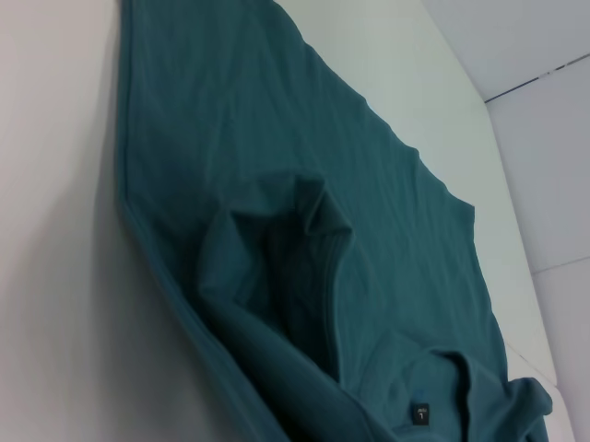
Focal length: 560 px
### Which is at a greater distance from the camera, the spot at pixel (415, 322) or the spot at pixel (474, 283)?
I think the spot at pixel (474, 283).

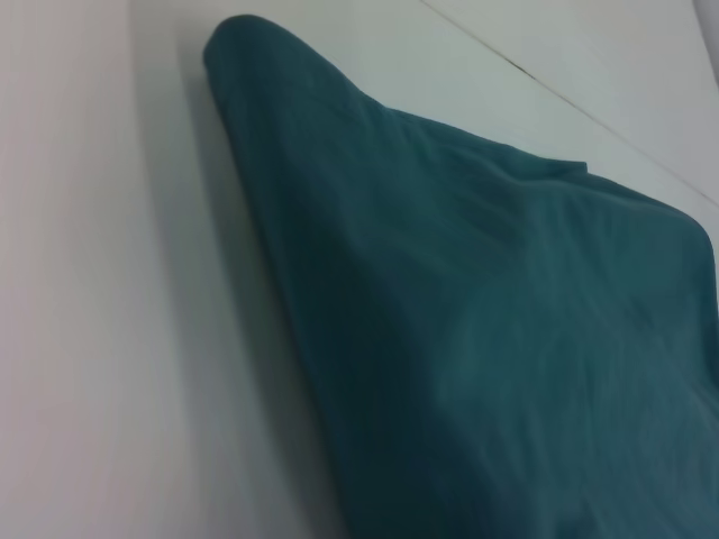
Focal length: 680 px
### Which is at a greater distance from the camera, the spot at pixel (24, 262) or the spot at pixel (657, 134)?
I think the spot at pixel (657, 134).

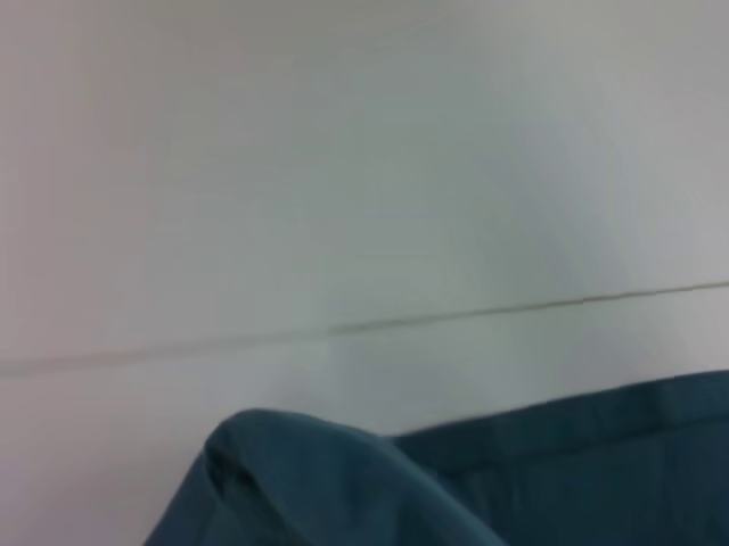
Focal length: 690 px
### Which is at a greater distance from the camera, the spot at pixel (418, 44) or the spot at pixel (576, 425)?
I think the spot at pixel (418, 44).

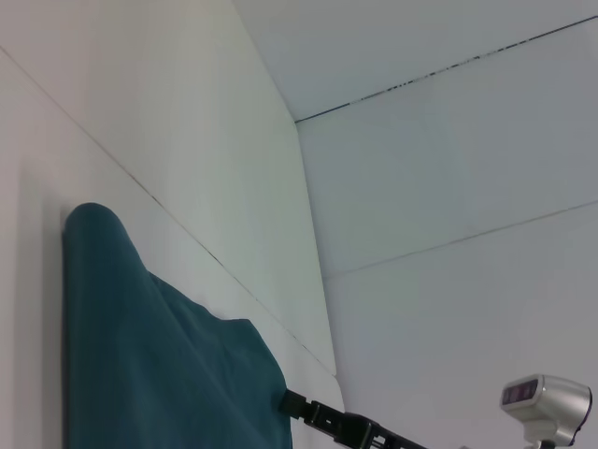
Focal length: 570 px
### Which is at a greater distance from the camera, the spot at pixel (334, 238) or the spot at pixel (200, 296)?
I think the spot at pixel (334, 238).

